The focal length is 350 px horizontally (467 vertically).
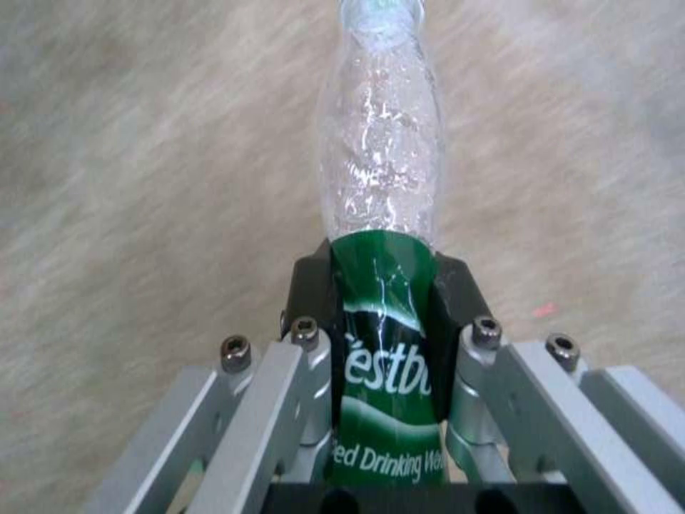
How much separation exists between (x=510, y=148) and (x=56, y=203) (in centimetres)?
32.8

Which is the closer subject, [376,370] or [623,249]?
[376,370]

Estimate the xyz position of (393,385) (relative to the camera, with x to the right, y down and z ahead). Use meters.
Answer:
(0.015, 0.028, 0.099)

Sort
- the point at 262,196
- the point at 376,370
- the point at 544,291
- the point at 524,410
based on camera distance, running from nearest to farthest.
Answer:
1. the point at 524,410
2. the point at 376,370
3. the point at 262,196
4. the point at 544,291

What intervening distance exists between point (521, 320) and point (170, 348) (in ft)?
0.775

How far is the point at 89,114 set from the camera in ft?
0.709

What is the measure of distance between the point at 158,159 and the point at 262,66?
91 millimetres

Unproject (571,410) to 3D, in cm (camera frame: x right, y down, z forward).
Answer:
(4.0, 2.0, 6.0)

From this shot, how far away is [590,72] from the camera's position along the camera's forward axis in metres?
0.357

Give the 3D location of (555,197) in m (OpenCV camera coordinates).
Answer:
(0.183, -0.038, 0.298)

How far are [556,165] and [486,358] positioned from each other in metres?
0.282

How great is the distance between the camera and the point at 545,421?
0.210ft

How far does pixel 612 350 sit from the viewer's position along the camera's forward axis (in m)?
0.270

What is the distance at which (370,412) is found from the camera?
9.7 centimetres

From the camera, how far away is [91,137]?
213 mm

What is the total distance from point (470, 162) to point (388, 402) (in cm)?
22.6

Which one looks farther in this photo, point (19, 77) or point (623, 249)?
point (623, 249)

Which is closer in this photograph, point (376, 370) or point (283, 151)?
point (376, 370)

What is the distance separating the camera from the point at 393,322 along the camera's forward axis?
10.2cm

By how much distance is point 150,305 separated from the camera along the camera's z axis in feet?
0.645

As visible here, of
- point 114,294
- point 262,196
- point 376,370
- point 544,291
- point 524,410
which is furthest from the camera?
point 544,291

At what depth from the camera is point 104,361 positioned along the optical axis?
0.603 feet

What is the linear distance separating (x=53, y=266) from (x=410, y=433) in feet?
0.661
